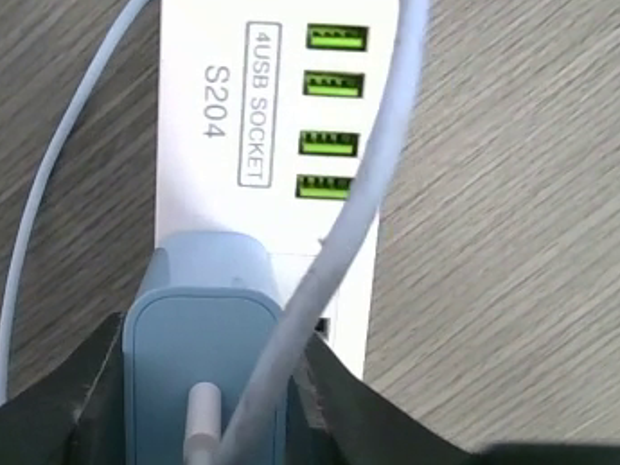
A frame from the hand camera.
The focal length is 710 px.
distance camera pixel <115, 108>
=> 0.174 meters
Is it pixel <507, 250> or pixel <99, 367> that's closer to the camera?
=> pixel <99, 367>
How far is pixel <525, 410> from me, looking through this camera?
=> 0.203 meters
depth of pixel <150, 175>
=> 0.178 meters
How far into the scene is pixel <94, 171>, counting from the camera?
=> 0.176 meters
